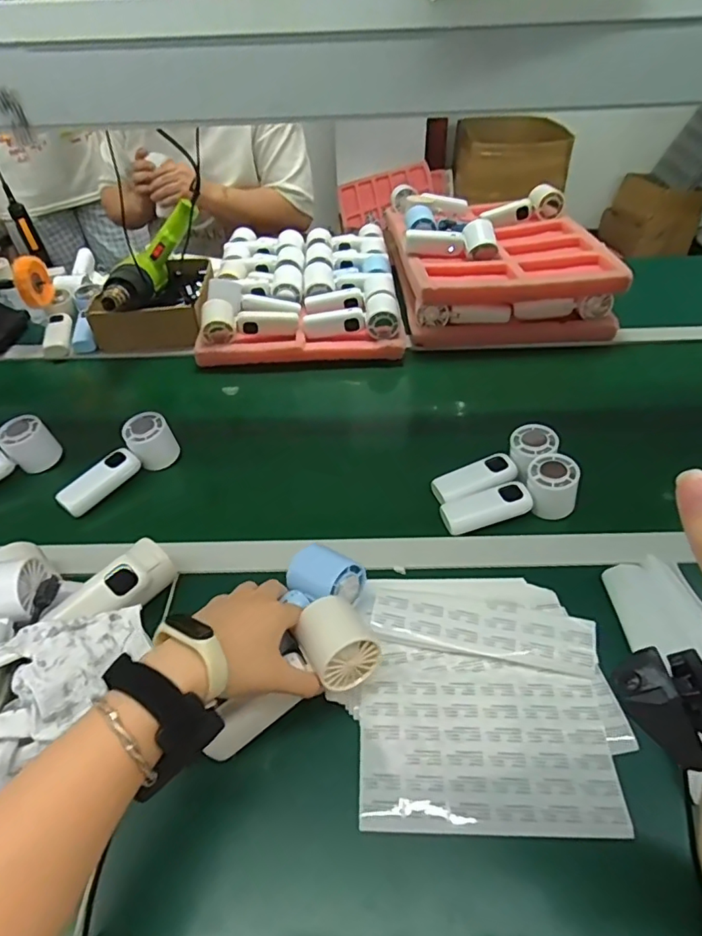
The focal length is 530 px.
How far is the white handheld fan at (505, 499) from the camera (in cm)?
61.2
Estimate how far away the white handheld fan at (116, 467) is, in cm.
66.2
